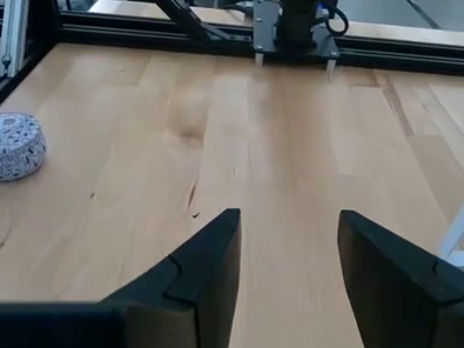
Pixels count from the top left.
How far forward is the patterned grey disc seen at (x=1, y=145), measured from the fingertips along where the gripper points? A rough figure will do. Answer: Approx. 21 centimeters.
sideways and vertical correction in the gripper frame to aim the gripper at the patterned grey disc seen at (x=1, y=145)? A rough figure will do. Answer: Shift 23 centimeters left and 4 centimeters down.
